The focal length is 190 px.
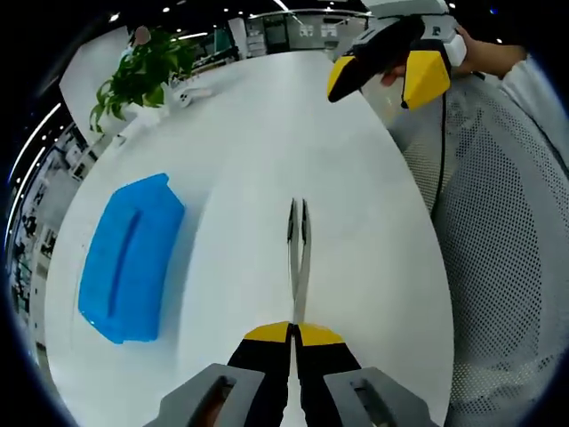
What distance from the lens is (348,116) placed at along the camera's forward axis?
10.18 inches

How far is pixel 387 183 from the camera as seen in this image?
7.11 inches

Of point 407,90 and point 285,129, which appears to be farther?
point 285,129

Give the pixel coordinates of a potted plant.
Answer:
[143, 72]

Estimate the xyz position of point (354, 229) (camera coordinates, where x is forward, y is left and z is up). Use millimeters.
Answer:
(158, -51, 1)

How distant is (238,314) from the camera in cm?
13.2

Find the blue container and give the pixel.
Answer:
[129,258]

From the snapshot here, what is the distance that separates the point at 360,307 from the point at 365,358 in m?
0.040

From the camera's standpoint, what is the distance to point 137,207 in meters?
0.189

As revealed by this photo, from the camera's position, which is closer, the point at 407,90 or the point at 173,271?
the point at 407,90

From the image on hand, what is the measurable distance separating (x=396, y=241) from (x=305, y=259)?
8.2 cm

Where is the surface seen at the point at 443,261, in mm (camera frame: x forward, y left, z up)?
(132, -136, -28)

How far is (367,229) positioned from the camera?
156mm

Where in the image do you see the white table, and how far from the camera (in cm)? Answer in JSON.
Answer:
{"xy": [268, 133], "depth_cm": 24.8}

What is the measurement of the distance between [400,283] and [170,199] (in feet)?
0.757

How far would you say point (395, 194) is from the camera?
0.172 m

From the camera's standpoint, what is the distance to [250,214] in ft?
0.580

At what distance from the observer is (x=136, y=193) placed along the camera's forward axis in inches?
6.55

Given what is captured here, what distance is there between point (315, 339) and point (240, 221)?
127 millimetres

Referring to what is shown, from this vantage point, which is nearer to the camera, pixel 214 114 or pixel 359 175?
pixel 359 175
